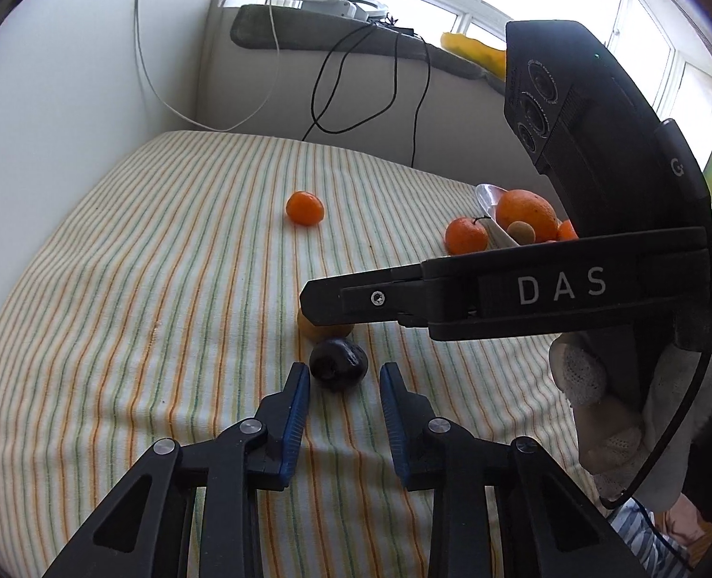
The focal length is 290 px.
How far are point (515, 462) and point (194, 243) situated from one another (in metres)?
0.195

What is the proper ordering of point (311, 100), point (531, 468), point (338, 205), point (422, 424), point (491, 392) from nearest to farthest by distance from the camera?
point (531, 468) < point (422, 424) < point (491, 392) < point (338, 205) < point (311, 100)

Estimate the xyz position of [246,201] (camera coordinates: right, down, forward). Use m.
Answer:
(-0.086, -0.070, 0.211)

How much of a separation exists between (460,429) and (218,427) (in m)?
0.088

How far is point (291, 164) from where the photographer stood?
0.273 meters

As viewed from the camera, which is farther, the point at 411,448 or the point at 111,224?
the point at 111,224

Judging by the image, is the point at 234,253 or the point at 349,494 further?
the point at 234,253

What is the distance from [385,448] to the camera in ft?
0.367

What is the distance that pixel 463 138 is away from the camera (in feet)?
1.547

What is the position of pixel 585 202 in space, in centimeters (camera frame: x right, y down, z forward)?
(6.8, -2.6, 6.3)

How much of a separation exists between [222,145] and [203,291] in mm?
219

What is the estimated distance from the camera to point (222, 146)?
27.1cm

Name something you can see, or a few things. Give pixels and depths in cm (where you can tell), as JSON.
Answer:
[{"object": "brown fruit", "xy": [323, 331]}, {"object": "bowl", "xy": [489, 196], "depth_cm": 30.8}, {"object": "dark plum", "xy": [337, 363], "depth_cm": 12.0}]

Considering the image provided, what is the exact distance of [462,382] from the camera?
5.90 inches

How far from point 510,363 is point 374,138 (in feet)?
1.418

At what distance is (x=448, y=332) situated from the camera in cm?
6.8

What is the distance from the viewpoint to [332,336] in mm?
140

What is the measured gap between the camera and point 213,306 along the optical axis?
0.137 metres
